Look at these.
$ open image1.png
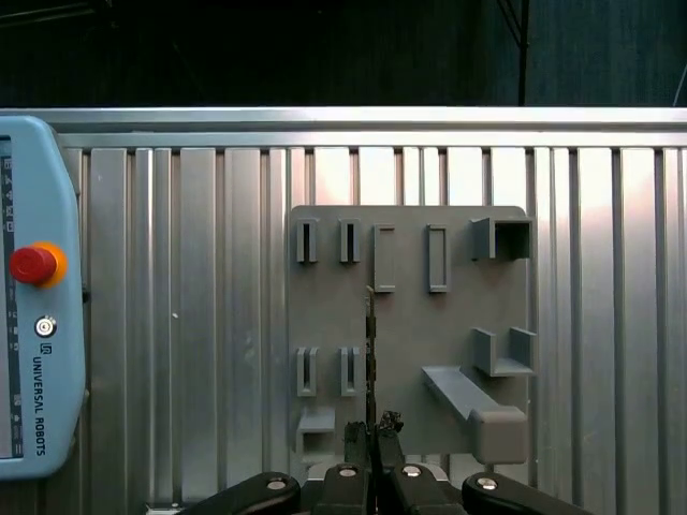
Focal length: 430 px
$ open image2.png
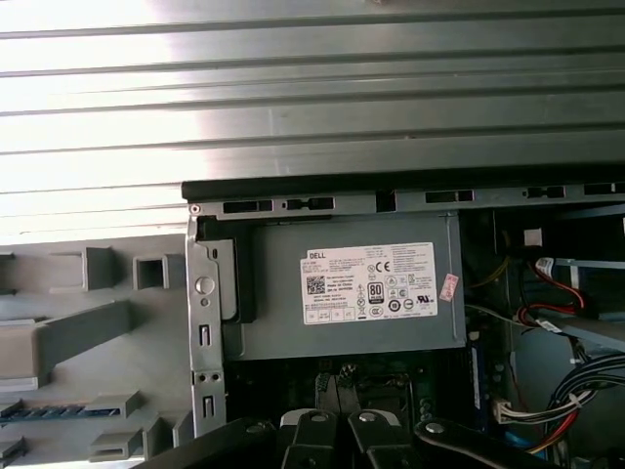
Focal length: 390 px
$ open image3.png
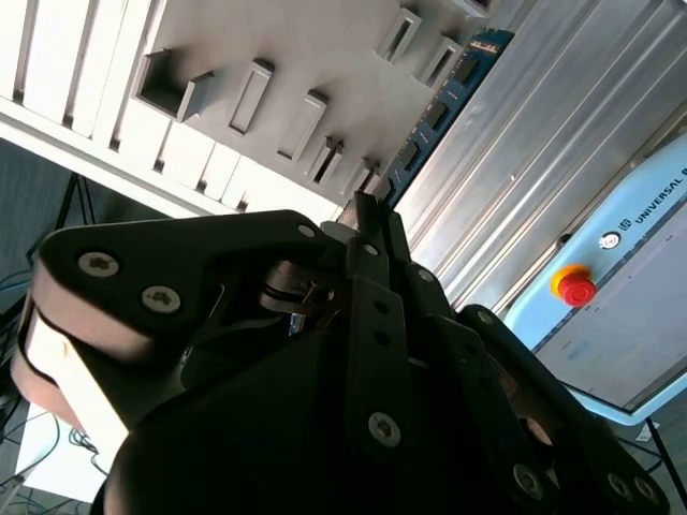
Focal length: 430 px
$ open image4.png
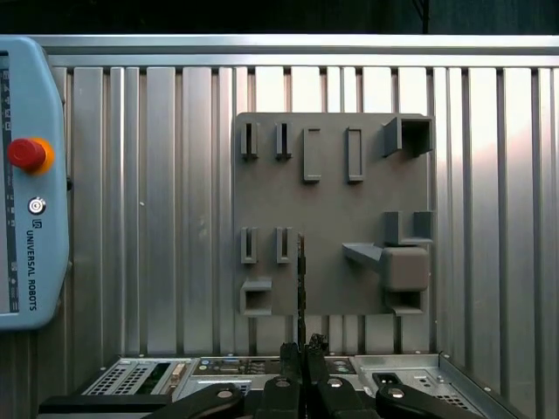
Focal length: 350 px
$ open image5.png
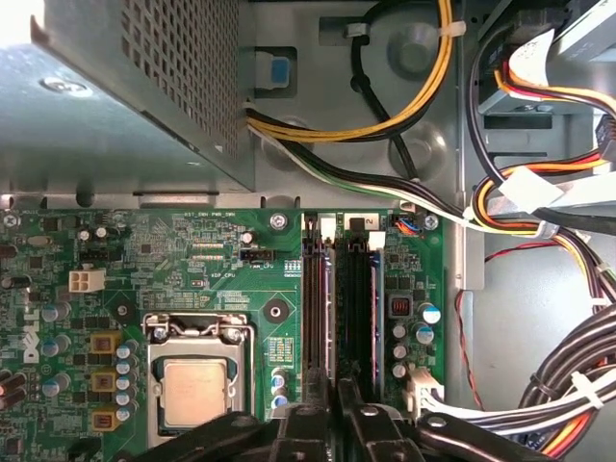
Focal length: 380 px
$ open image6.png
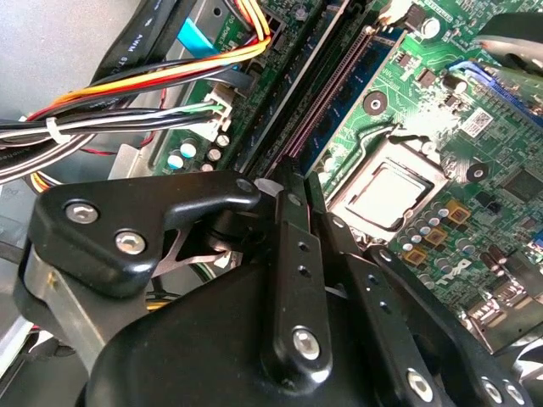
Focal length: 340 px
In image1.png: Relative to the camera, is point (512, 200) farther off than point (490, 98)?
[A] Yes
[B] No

[B]

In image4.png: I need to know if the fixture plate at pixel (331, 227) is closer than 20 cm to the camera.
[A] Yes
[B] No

[B]

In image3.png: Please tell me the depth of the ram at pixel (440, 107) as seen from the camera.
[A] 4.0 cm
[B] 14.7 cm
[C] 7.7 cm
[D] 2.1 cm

[B]

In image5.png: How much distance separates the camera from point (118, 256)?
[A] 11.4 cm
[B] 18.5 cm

[B]

